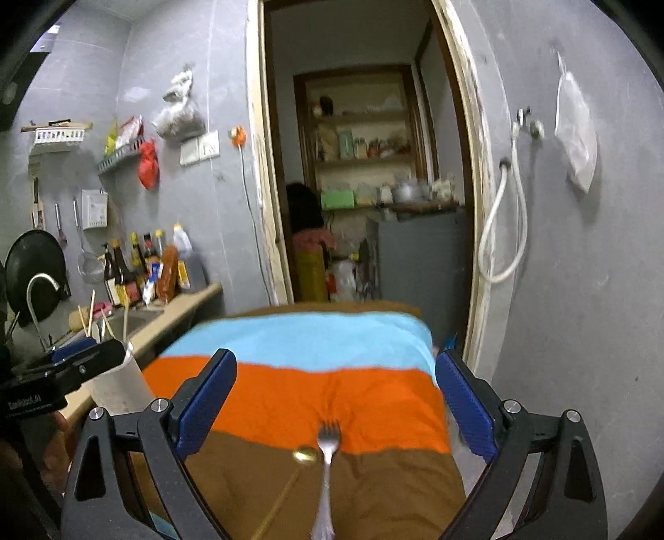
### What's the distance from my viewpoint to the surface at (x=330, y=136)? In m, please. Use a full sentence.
The range from the camera to the surface at (x=330, y=136) is 1.823m.

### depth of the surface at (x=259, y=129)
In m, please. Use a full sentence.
Looking through the camera, the surface at (x=259, y=129) is about 0.698m away.

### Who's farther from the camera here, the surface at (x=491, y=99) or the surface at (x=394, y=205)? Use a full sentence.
In terms of distance to the camera, between the surface at (x=491, y=99) and the surface at (x=394, y=205) the larger belongs to the surface at (x=394, y=205).

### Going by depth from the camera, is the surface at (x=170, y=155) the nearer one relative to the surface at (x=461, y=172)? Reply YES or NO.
YES.

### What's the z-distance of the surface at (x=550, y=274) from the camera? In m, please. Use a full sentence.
The surface at (x=550, y=274) lies at roughly 0.516m from the camera.

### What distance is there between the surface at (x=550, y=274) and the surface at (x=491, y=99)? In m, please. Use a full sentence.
The 3D distance between the surface at (x=550, y=274) and the surface at (x=491, y=99) comes to 0.577m.

